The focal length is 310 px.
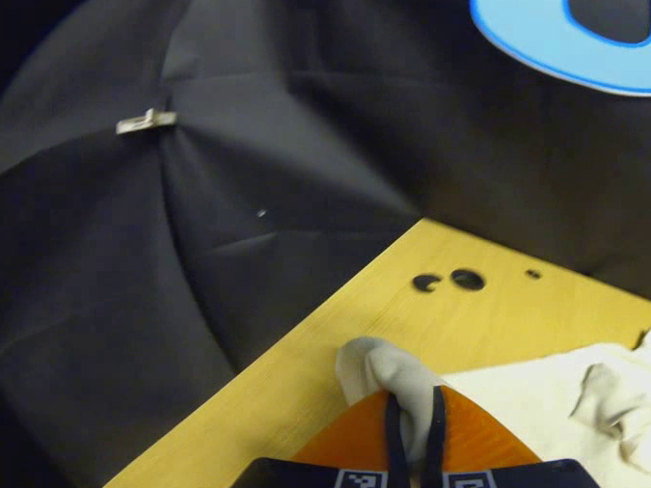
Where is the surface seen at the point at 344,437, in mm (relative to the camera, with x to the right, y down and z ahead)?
(1, 79, 93)

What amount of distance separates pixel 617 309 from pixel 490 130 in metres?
0.377

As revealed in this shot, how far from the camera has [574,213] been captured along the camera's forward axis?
1.087 ft

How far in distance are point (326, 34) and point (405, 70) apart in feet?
0.496

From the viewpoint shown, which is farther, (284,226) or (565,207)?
(284,226)

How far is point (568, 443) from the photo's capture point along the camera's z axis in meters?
0.165

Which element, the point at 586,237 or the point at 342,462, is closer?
the point at 342,462

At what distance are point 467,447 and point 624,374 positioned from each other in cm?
33.2

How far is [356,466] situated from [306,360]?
0.245 m

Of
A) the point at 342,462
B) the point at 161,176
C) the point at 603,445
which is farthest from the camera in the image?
the point at 161,176

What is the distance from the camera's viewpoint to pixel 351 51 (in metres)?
0.377

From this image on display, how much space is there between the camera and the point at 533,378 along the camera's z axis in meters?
0.246

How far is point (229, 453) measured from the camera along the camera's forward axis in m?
0.213

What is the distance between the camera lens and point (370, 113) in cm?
43.1

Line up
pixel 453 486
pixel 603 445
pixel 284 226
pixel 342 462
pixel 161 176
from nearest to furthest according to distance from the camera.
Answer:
pixel 453 486 < pixel 342 462 < pixel 603 445 < pixel 161 176 < pixel 284 226

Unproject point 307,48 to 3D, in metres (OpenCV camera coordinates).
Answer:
(-0.059, -0.349, 0.404)

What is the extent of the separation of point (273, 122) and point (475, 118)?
315mm

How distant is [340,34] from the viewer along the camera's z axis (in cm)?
36.5

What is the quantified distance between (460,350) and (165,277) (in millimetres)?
491

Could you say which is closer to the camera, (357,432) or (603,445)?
(357,432)

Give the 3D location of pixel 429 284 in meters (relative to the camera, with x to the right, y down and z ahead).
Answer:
(0.140, 0.064, 0.396)

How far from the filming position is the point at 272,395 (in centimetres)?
27.1

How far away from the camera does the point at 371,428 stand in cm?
9.7
